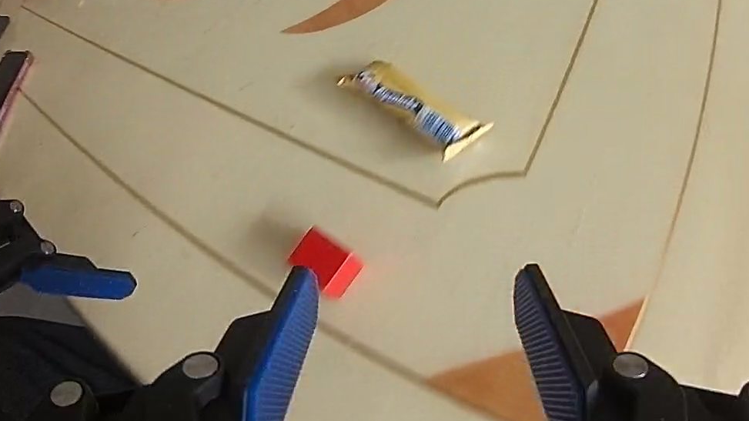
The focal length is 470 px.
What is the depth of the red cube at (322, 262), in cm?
28.5
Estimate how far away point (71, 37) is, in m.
0.467
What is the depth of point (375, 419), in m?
0.246
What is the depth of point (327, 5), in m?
0.386
